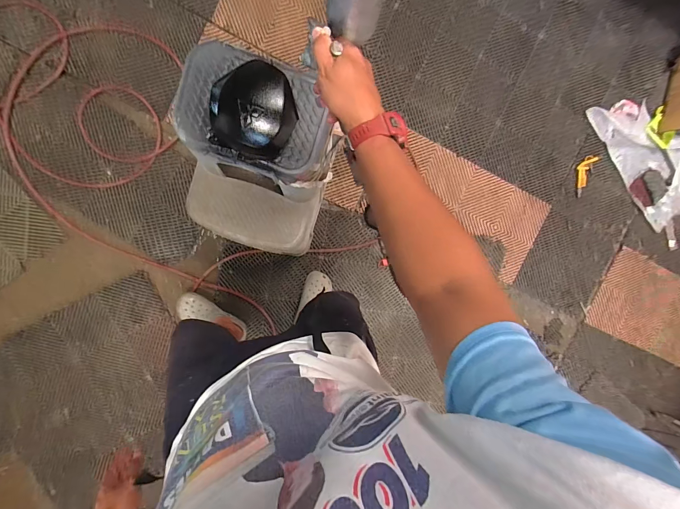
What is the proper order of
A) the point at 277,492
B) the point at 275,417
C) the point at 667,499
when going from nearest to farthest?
the point at 667,499
the point at 277,492
the point at 275,417

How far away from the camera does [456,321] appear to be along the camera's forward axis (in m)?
0.319

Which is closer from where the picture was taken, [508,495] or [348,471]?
[508,495]

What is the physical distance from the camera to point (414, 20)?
1.336 meters

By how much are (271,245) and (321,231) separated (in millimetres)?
342

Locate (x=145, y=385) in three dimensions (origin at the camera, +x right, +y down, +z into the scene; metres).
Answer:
(-0.792, 0.533, 1.354)

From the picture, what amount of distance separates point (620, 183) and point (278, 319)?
162.8 centimetres

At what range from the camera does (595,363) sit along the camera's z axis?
61.99 inches

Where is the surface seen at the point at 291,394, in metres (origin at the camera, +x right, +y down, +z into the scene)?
(-0.055, 0.158, 0.373)

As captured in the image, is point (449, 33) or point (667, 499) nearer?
point (667, 499)

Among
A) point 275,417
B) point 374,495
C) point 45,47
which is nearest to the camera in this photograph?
point 374,495

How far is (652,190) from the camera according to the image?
1546 millimetres

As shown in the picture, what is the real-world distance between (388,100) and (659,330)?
1661mm

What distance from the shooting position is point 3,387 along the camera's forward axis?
1.294 metres

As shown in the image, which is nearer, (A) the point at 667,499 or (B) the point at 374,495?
(A) the point at 667,499

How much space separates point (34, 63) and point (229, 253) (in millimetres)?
943

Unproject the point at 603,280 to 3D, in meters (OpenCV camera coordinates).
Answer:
(1.233, 0.121, 1.553)

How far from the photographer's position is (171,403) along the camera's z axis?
1.986 feet

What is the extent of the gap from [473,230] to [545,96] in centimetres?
64.3

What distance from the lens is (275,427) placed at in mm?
338

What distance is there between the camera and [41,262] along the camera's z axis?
50.11 inches

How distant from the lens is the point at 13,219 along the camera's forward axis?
1.241m

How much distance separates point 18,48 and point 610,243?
8.264 feet
